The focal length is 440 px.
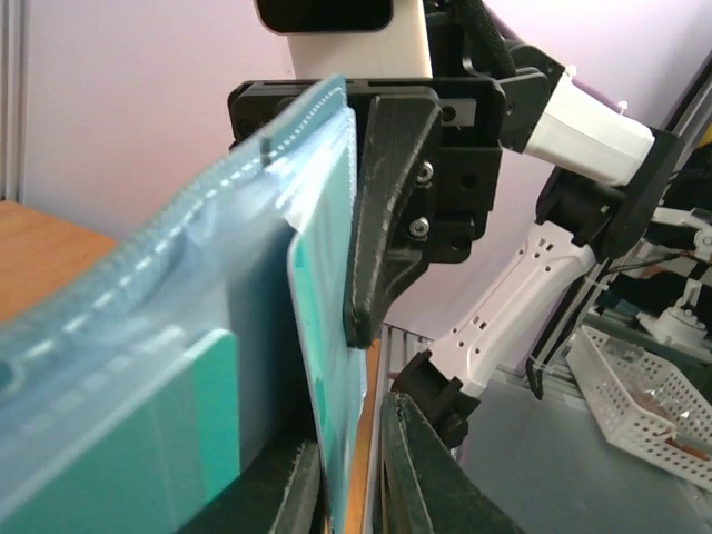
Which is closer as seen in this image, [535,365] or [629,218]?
[629,218]

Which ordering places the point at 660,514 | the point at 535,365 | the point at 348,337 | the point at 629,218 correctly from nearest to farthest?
the point at 348,337, the point at 629,218, the point at 660,514, the point at 535,365

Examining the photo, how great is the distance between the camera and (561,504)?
21.98 inches

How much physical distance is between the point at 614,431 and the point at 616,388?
0.07 m

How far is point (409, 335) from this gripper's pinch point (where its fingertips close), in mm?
731

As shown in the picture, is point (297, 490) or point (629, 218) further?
point (629, 218)

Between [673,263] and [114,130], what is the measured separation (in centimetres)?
93.5

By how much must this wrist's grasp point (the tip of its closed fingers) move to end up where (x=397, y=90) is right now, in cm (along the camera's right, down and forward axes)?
(1.4, -9.0, 4.7)

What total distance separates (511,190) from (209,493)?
0.71 m

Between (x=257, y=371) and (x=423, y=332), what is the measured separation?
778mm

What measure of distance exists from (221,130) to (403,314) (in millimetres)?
446

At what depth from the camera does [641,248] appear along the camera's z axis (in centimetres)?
68.1

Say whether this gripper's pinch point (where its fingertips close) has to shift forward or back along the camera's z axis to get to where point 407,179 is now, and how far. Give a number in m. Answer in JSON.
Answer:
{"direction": "forward", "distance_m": 0.025}

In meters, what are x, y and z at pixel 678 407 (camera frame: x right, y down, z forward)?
(0.602, 0.266, 0.797)

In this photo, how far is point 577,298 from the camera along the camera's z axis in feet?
2.38

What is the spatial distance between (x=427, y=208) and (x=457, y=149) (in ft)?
0.08

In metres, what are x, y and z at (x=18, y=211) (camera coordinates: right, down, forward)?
(-0.567, -0.088, 0.731)

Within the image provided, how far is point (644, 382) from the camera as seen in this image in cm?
83.7

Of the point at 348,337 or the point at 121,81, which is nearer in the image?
the point at 348,337

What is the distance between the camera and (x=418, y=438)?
0.07 metres

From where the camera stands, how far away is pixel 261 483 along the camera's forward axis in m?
0.06

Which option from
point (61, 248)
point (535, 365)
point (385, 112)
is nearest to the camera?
point (385, 112)

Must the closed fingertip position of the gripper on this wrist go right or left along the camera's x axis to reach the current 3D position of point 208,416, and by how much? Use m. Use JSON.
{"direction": "left", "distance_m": 0.018}

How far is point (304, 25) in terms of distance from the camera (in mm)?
141

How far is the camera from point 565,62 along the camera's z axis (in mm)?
612

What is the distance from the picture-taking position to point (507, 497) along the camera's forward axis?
0.54 metres

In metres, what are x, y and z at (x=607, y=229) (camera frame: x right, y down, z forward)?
(0.240, -0.032, 0.406)
